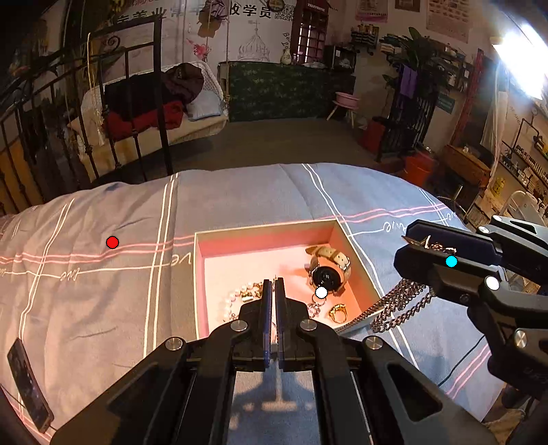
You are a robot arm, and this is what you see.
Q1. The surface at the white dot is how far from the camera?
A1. The surface at the white dot sits 264 millimetres from the camera.

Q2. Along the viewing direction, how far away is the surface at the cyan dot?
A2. Along the camera's viewing axis, the surface at the cyan dot is 64 millimetres out.

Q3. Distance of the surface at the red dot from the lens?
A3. The surface at the red dot is at a depth of 294 millimetres.

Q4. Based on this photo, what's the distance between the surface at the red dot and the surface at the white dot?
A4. Measured point to point, the surface at the red dot and the surface at the white dot are 358 millimetres apart.

